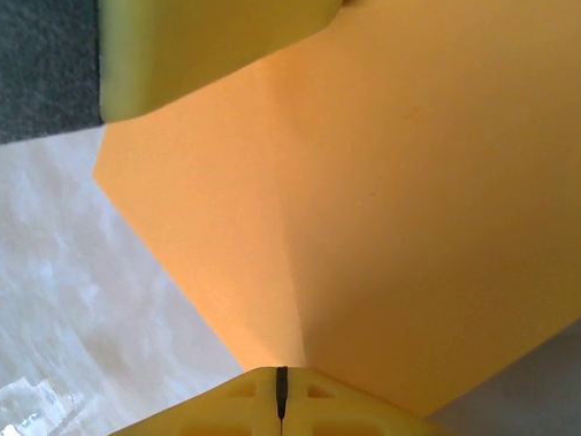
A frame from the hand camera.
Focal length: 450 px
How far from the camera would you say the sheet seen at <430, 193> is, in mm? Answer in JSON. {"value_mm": 71}
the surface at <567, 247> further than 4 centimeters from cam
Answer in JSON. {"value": true}
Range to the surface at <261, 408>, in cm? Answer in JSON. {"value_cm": 7.2}
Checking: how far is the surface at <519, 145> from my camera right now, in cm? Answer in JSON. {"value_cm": 6.2}
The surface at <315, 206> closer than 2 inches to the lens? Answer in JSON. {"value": false}
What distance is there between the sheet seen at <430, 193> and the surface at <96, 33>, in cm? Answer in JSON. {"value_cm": 5.1}
